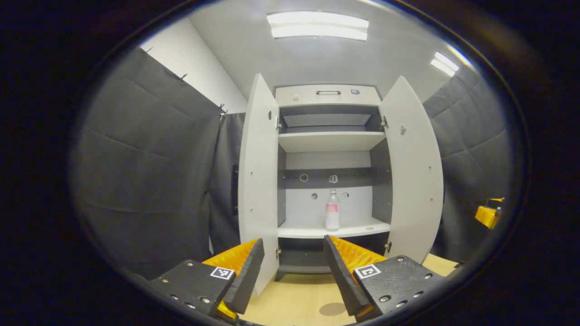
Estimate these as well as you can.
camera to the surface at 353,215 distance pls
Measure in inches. Estimated at 29.5 in.
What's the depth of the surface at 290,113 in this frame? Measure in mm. Somewhere near 749 mm.
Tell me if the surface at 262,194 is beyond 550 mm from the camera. No
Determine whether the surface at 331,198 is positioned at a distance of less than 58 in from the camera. Yes
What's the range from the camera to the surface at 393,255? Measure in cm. It's about 35.9 cm away.
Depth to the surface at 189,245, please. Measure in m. Roughly 0.709 m.
